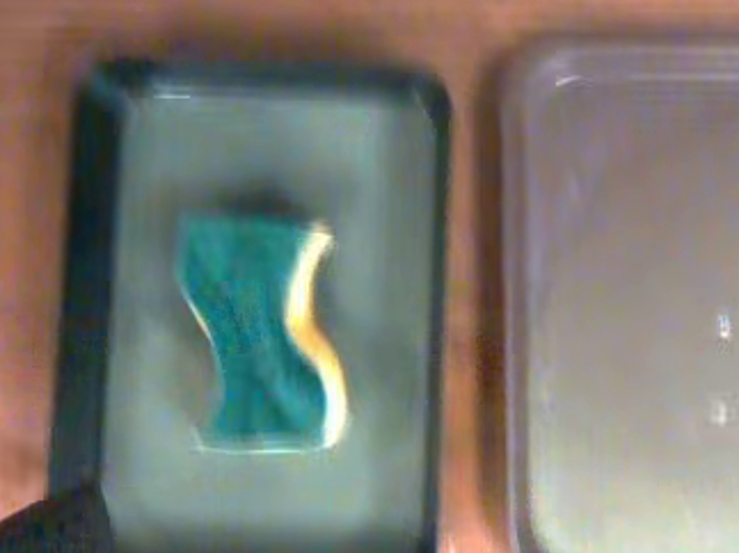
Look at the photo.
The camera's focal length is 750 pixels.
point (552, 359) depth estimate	15.4 inches.
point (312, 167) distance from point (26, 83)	6.5 inches.
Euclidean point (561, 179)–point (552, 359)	3.9 inches.
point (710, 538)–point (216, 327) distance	11.0 inches.
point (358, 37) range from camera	16.3 inches.
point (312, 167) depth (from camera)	16.2 inches.
